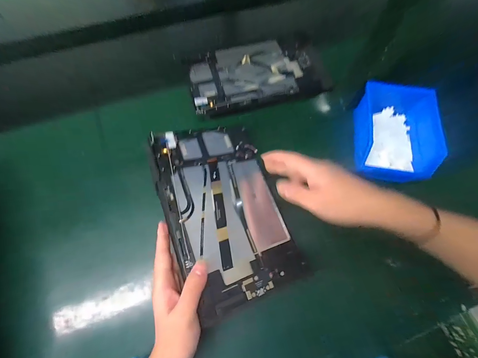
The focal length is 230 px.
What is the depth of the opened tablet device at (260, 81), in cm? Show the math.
Endpoints: (190, 89), (321, 61)
Real size ≈ 25.8 cm
Size in the image = √((321 - 190)² + (89 - 61)²) = 134 px
Depth = focal length × real size / size in the image = 230 × 25.8 / 134 = 44.3 cm
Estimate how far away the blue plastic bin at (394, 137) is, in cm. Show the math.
Endpoints: (400, 84), (400, 182)
Real size ≈ 16.2 cm
Size in the image = 182 - 84 = 98 px
Depth = focal length × real size / size in the image = 230 × 16.2 / 98 = 38.0 cm
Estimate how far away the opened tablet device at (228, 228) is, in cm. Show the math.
Endpoints: (152, 132), (230, 313)
Real size ≈ 26.4 cm
Size in the image = √((230 - 152)² + (313 - 132)²) = 197 px
Depth = focal length × real size / size in the image = 230 × 26.4 / 197 = 30.8 cm
